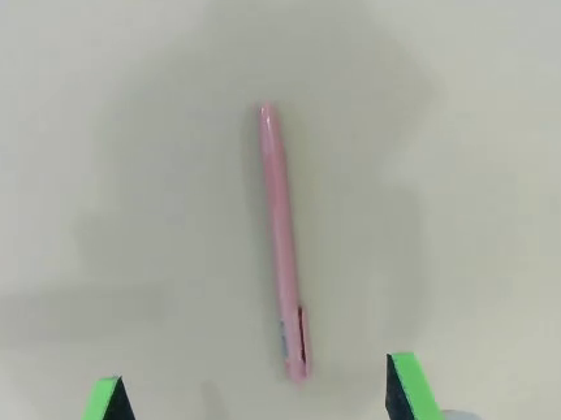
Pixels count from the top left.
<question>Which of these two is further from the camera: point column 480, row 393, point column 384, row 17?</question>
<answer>Point column 480, row 393</answer>
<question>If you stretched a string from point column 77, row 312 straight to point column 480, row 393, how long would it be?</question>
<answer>23.6 centimetres</answer>
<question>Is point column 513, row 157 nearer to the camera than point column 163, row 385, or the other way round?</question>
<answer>Point column 513, row 157</answer>
